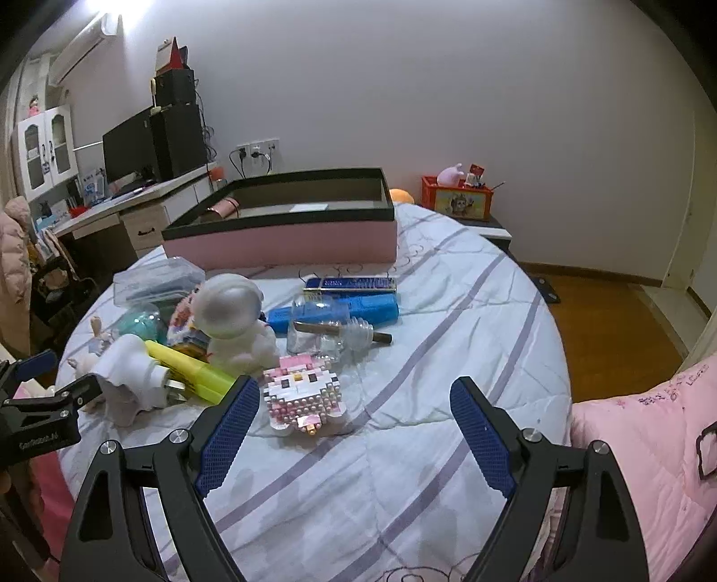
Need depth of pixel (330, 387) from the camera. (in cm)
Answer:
14.4 cm.
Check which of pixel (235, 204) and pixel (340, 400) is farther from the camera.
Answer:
Pixel (235, 204).
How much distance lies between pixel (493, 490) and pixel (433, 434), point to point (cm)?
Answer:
4.8 cm.
